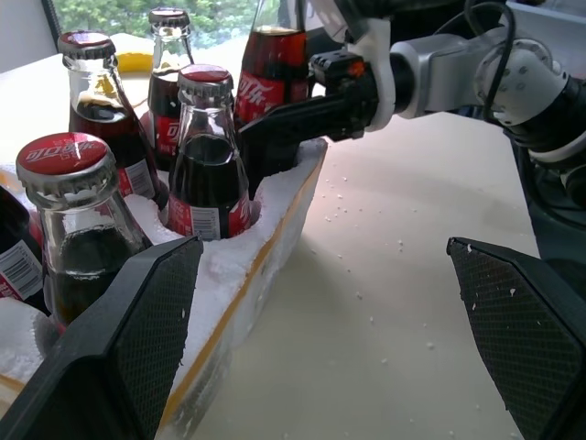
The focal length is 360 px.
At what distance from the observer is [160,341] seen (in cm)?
7.2

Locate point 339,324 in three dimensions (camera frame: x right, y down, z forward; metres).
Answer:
(0.037, 0.083, 0.287)

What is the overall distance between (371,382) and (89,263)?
20.4cm

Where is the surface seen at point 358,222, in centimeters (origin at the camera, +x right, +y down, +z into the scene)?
(7.0, 0.2, 38.3)

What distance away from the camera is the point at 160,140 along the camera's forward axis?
0.919 feet

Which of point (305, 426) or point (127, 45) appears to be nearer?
point (305, 426)

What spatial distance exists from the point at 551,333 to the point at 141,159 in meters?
0.228

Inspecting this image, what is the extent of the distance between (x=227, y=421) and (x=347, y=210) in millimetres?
242

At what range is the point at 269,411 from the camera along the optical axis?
23.2cm

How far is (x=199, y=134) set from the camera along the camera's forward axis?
0.625ft

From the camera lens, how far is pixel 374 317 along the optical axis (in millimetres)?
295

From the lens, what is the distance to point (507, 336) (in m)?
0.075

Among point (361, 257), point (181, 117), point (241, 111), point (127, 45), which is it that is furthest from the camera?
point (127, 45)

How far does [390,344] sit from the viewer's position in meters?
0.278

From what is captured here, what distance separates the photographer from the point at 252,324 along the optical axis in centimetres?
26.6

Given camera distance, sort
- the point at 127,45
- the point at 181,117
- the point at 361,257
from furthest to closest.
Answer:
the point at 127,45 → the point at 361,257 → the point at 181,117

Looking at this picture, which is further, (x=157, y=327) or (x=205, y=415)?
(x=205, y=415)

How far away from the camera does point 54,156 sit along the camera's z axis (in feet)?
0.384

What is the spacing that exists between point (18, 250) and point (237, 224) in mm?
110

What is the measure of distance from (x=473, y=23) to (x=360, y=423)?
30.0 centimetres

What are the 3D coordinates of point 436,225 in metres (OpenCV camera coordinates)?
(0.158, 0.005, 0.396)

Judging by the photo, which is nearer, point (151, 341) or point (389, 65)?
point (151, 341)

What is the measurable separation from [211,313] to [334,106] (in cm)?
15.7
